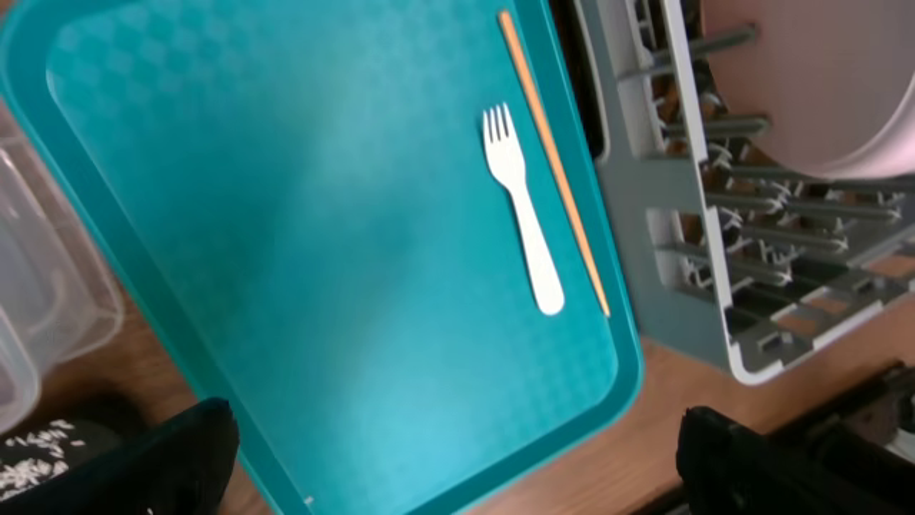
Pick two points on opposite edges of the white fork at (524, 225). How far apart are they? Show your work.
Physical size ≈ 15.7 cm
Edge pixels: (490, 109), (550, 313)
Size in pixels = sqrt((550 - 490)^2 + (313 - 109)^2) = 213 px
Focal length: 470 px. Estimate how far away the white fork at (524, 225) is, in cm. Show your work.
Distance from the camera = focal length * physical size / size in pixels = 470 * 15.7 / 213 = 34.6 cm
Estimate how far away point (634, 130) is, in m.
0.29
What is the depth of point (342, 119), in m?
0.29
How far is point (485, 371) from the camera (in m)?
0.36
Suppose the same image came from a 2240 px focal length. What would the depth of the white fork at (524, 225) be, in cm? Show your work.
Distance from the camera = focal length * physical size / size in pixels = 2240 * 15.7 / 213 = 165.1 cm
